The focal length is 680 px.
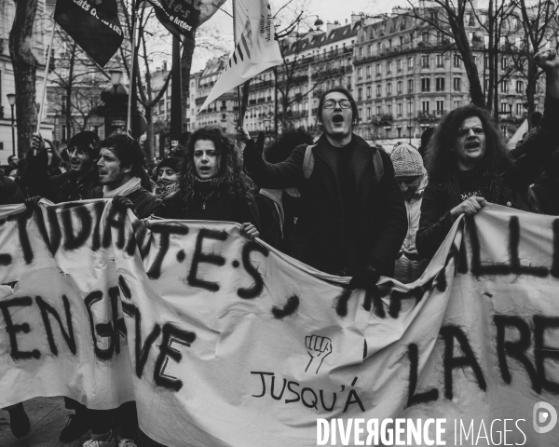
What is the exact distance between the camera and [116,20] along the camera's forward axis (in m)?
5.70

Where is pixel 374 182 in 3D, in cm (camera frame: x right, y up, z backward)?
(52, 23, -372)

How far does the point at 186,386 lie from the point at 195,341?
23 cm

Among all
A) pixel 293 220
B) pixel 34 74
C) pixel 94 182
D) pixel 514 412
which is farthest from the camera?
pixel 34 74

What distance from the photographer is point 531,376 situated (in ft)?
10.7

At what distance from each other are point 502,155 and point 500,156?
0.5 inches

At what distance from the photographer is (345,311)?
3484 millimetres

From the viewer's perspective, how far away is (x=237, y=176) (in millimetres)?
4133

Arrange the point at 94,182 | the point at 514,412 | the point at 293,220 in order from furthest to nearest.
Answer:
1. the point at 94,182
2. the point at 293,220
3. the point at 514,412

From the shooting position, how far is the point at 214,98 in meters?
3.99

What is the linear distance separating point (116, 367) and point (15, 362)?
633mm

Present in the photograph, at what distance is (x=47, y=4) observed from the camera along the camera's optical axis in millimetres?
7430

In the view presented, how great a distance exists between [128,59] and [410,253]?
29.8m

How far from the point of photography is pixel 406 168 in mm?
4605

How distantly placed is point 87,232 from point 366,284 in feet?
5.43

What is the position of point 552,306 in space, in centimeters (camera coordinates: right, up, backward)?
(131, -40, -329)

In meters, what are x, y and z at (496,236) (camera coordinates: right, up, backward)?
(1.09, -0.06, -3.42)

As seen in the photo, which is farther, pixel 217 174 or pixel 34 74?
pixel 34 74

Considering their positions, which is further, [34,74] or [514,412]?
[34,74]

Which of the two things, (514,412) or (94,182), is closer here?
(514,412)

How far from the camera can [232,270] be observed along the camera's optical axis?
3.68 meters

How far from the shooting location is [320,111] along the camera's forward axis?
3.83 m

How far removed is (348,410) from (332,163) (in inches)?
51.1
